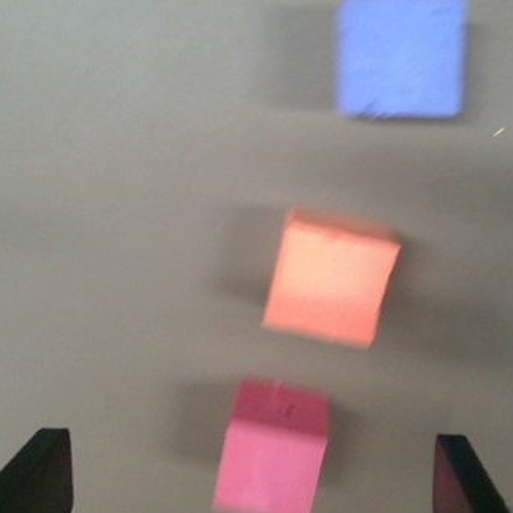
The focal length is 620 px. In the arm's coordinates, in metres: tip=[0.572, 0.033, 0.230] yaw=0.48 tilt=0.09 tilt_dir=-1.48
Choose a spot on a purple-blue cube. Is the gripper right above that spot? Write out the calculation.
Purple-blue cube: at (402, 57)
Going straight down, the gripper lands at: (285, 288)
Error right in the picture: about 0.062 m
Error up in the picture: about 0.124 m
Picture right, in the arm's axes = (cos(yaw), sin(yaw)) = (cos(0.48), sin(0.48)) = (0.887, 0.462)
Picture up, in the arm's axes = (-sin(yaw), cos(yaw)) = (-0.462, 0.887)
Move = error right * picture right + error up * picture up = 0.062 * (0.887, 0.462) + 0.124 * (-0.462, 0.887) = (-0.002, 0.139) m
Goal = tip + move = (0.572, 0.033) + (-0.002, 0.139) = (0.570, 0.172) m
Distance to move = sqrt((-0.002)^2 + 0.139^2) = 0.139 m
Lined up (within 0.02 m)? 0.139 >= 0.02, so no
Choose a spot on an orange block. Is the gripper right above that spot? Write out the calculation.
Orange block: at (331, 280)
Going straight down, the gripper lands at: (285, 288)
Error right in the picture: about 0.025 m
Error up in the picture: about 0.005 m
Picture right, in the arm's axes = (cos(yaw), sin(yaw)) = (cos(0.48), sin(0.48)) = (0.887, 0.462)
Picture up, in the arm's axes = (-sin(yaw), cos(yaw)) = (-0.462, 0.887)
Move = error right * picture right + error up * picture up = 0.025 * (0.887, 0.462) + 0.005 * (-0.462, 0.887) = (0.020, 0.016) m
Goal = tip + move = (0.572, 0.033) + (0.020, 0.016) = (0.592, 0.049) m
Distance to move = sqrt(0.020^2 + 0.016^2) = 0.026 m
Lined up (within 0.02 m)? 0.026 >= 0.02, so no
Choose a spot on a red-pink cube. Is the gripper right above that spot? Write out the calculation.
Red-pink cube: at (273, 451)
Going straight down, the gripper lands at: (285, 288)
Error right in the picture: about -0.009 m
Error up in the picture: about -0.102 m
Picture right, in the arm's axes = (cos(yaw), sin(yaw)) = (cos(0.48), sin(0.48)) = (0.887, 0.462)
Picture up, in the arm's axes = (-sin(yaw), cos(yaw)) = (-0.462, 0.887)
Move = error right * picture right + error up * picture up = -0.009 * (0.887, 0.462) + (-0.102) * (-0.462, 0.887) = (0.039, -0.095) m
Goal = tip + move = (0.572, 0.033) + (0.039, -0.095) = (0.611, -0.062) m
Distance to move = sqrt(0.039^2 + (-0.095)^2) = 0.103 m
Lined up (within 0.02 m)? 0.103 >= 0.02, so no
